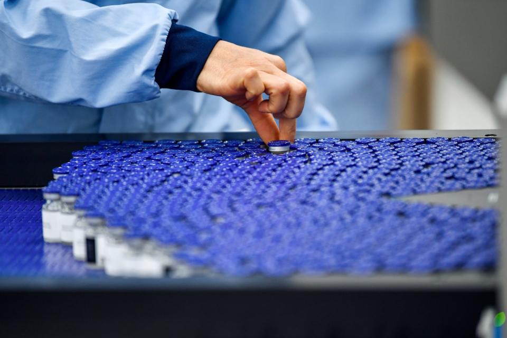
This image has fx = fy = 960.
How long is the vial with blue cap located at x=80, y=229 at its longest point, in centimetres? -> Approximately 3.9 centimeters
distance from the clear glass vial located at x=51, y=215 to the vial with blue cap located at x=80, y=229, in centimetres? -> Approximately 4.0 centimeters
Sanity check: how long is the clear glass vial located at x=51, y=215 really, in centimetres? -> Approximately 3.8 centimeters
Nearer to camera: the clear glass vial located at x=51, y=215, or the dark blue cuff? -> The clear glass vial
